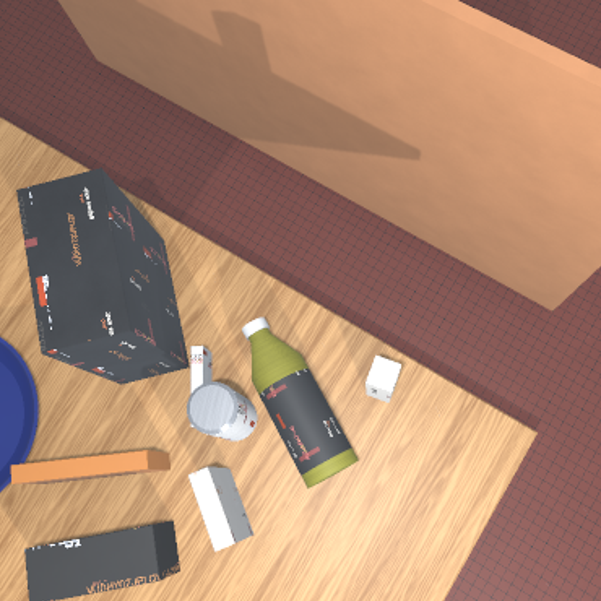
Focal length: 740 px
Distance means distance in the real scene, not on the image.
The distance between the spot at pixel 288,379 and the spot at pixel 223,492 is 5.5 inches.
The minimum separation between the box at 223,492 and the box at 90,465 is 2.0 inches.
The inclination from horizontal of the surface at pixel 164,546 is 90 deg.
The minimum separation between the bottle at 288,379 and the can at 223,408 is 0.5 inches.
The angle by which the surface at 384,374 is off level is 0 deg.
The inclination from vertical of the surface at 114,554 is 90 deg.
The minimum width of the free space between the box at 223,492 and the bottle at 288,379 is 2.8 inches.
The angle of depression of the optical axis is 75 deg.
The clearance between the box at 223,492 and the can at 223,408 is 1.2 inches.
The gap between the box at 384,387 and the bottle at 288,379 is 1.7 inches.
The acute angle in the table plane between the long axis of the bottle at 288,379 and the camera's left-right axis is 62 deg.
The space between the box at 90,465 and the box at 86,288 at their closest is 3.4 inches.
